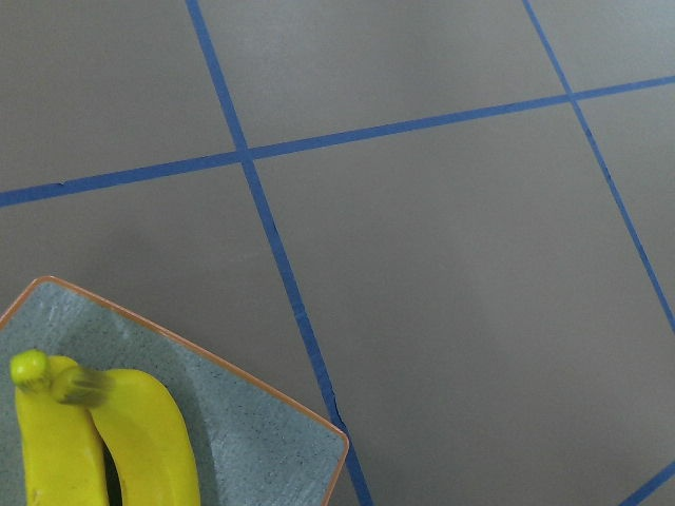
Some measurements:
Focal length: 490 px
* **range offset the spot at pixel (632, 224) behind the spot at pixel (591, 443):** 100 mm
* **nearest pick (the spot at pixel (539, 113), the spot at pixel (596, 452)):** the spot at pixel (596, 452)
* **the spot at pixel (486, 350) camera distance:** 440 mm
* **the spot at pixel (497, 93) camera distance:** 530 mm
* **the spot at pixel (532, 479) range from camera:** 423 mm
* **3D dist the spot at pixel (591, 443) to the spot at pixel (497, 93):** 365 mm
